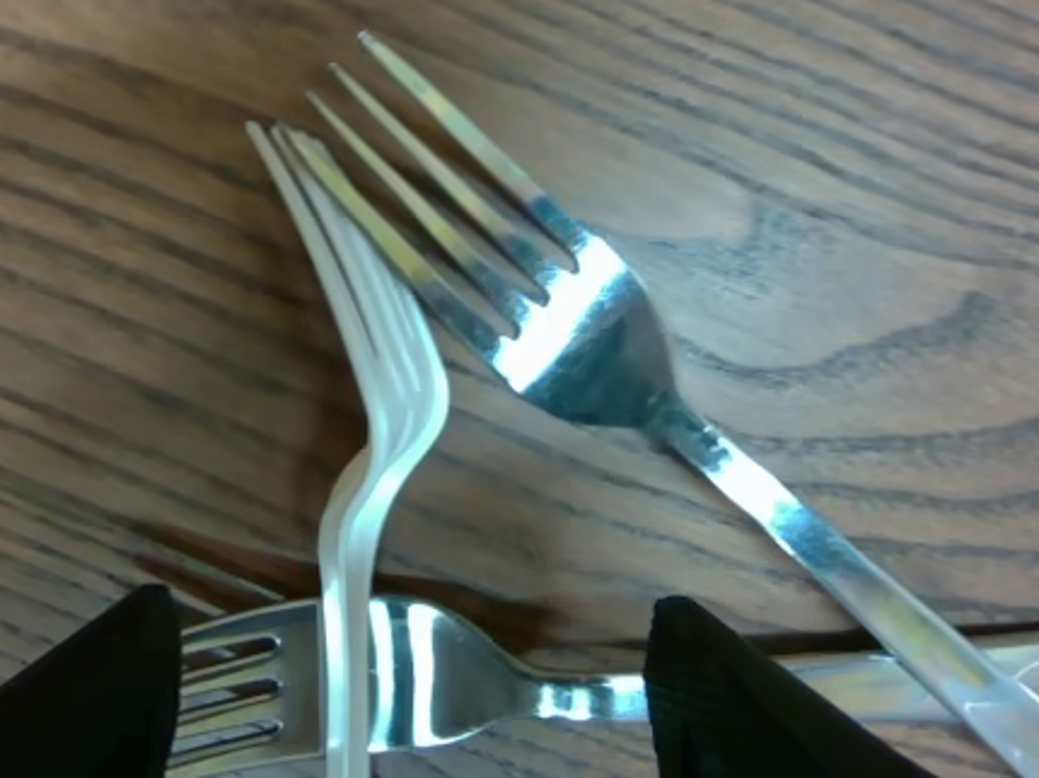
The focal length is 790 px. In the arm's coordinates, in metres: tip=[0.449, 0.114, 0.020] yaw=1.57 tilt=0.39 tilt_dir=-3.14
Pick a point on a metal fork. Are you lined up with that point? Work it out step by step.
Metal fork: pixel (573, 341)
Spot straight below the gripper: (412, 549)
Gap right in the picture ≈ 0.024 m
Gap up in the picture ≈ 0.033 m
Picture right, in the arm's axes = (cos(yaw), sin(yaw)) = (cos(1.57), sin(1.57)) = (0.001, 1.000)
Picture up, in the arm's axes = (-sin(yaw), cos(yaw)) = (-1.000, 0.001)
Move = gap right * picture right + gap up * picture up = 0.024 * (0.001, 1.000) + 0.033 * (-1.000, 0.001) = (-0.033, 0.024) m
Goal = tip + move = (0.449, 0.114) + (-0.033, 0.024) = (0.416, 0.138) m
Length of the move = sqrt((-0.033)^2 + 0.024^2) = 0.041 m
Lined up (within 0.02 m)? 0.041 >= 0.02, so no
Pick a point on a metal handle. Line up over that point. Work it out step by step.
Metal handle: pixel (972, 672)
Spot straight below the gripper: (412, 549)
Gap right in the picture ≈ 0.089 m
Gap up in the picture ≈ -0.019 m
Picture right, in the arm's axes = (cos(yaw), sin(yaw)) = (cos(1.57), sin(1.57)) = (0.001, 1.000)
Picture up, in the arm's axes = (-sin(yaw), cos(yaw)) = (-1.000, 0.001)
Move = gap right * picture right + gap up * picture up = 0.089 * (0.001, 1.000) + (-0.019) * (-1.000, 0.001) = (0.019, 0.089) m
Goal = tip + move = (0.449, 0.114) + (0.019, 0.089) = (0.468, 0.203) m
Length of the move = sqrt(0.019^2 + 0.089^2) = 0.091 m
Lined up already (within 0.02 m)? 0.091 >= 0.02, so no
